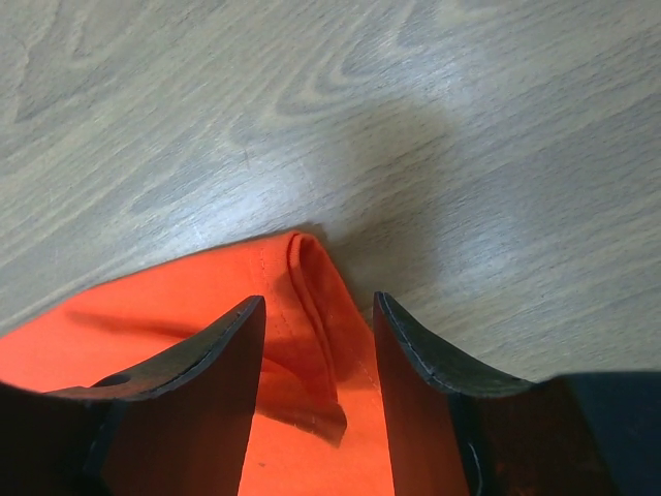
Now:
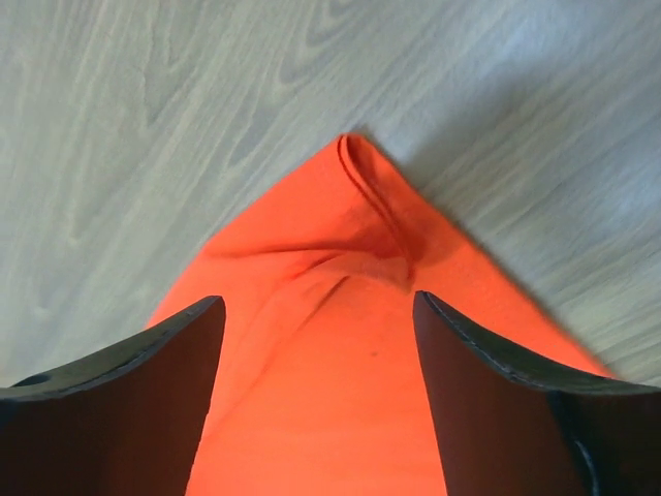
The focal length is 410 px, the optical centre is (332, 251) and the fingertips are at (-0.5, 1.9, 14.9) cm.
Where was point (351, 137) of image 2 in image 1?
[304, 237]
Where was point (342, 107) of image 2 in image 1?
[299, 195]
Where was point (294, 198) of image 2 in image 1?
[212, 279]
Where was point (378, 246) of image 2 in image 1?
[301, 359]
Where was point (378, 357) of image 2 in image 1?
[267, 467]
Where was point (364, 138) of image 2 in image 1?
[317, 241]
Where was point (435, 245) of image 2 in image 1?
[363, 370]
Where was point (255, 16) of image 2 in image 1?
[218, 49]
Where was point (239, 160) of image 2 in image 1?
[146, 209]
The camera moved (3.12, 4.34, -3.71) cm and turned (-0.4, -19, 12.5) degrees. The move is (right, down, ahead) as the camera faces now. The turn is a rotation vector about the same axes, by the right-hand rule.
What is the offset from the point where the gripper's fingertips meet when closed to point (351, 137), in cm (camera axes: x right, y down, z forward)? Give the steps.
Same point in image 1: (304, 237)
Lens distortion: small
Without the rotation = (304, 237) rotated by (0.4, 19, -12.5) degrees = (439, 225)
Shift in x = 439 - 351 = 88 px
Pixels from centre = 439 - 332 = 107 px
Depth = (focal length * move right - pixels from centre * move ahead) / shift = (410 * 3.12 - 107 * (-3.71)) / 88 = (1279.2 - (-396.97)) / 88 = 1676.17 / 88 = 19.0 cm
Right of the camera = (x - centre x) * depth / focal length = (351 - 332) * 19.0 / 410 = 0.9 cm
Down from the camera = (y - centre y) * depth / focal length = (137 - 251) * 19.0 / 410 = -5.3 cm
Offset = (right, down, depth) - fingertips = (0.9, -5.3, 19.0) - (-0.5, 1.9, 14.9) = (1.4, -7.2, 4.1) cm
Would the fingertips close on that exact spot? no
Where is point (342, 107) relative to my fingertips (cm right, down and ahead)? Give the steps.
Same point in image 1: (299, 195)
Lens distortion: small
Without the rotation = (299, 195) rotated by (0.4, 19, -12.5) degrees = (424, 184)
Shift in x = 424 - 342 = 82 px
Pixels from centre = 424 - 332 = 92 px
Depth = (focal length * move right - pixels from centre * move ahead) / shift = (410 * 3.12 - 92 * (-3.71)) / 82 = (1279.2 - (-341.32)) / 82 = 1620.52 / 82 = 19.8 cm
Right of the camera = (x - centre x) * depth / focal length = (342 - 332) * 19.8 / 410 = 0.5 cm
Down from the camera = (y - centre y) * depth / focal length = (107 - 251) * 19.8 / 410 = -7.0 cm
Offset = (right, down, depth) - fingertips = (0.5, -7.0, 19.8) - (-0.5, 1.9, 14.9) = (1.0, -8.9, 4.9) cm
Would the fingertips close on that exact spot? no
